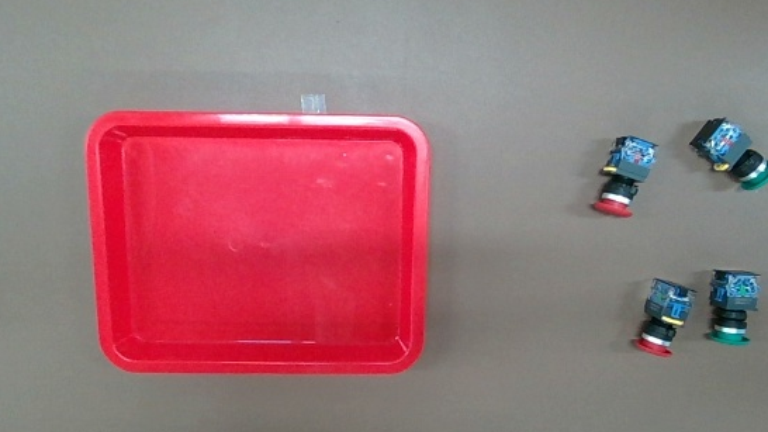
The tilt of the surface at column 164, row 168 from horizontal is 1 degree.
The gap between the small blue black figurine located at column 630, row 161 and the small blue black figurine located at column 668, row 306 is 8.7 cm.
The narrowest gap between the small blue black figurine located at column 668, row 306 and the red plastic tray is 23.5 cm.
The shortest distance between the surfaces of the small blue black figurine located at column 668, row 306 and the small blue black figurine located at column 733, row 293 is 3.4 cm.
